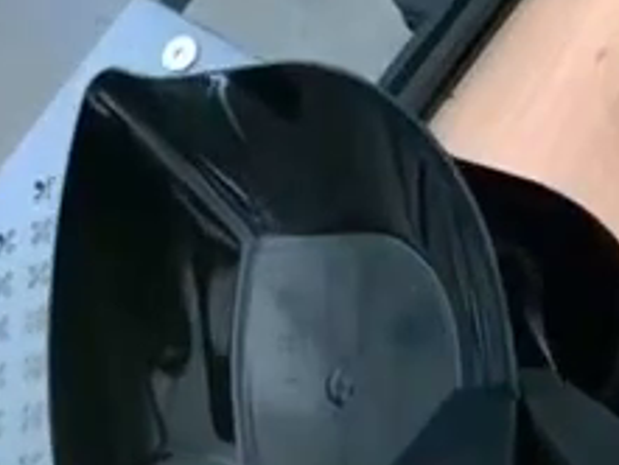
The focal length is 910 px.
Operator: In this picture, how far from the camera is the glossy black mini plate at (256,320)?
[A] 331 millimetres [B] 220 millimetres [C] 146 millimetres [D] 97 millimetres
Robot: C
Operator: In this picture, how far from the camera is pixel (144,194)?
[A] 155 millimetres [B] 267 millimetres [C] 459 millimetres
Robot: A
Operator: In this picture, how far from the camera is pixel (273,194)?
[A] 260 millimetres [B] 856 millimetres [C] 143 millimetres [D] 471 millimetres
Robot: C
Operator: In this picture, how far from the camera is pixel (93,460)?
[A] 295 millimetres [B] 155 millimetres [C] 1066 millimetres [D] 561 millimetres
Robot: B
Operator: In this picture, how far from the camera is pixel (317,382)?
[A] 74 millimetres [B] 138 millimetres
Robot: B
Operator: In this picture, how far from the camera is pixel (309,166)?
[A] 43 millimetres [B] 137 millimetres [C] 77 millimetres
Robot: B
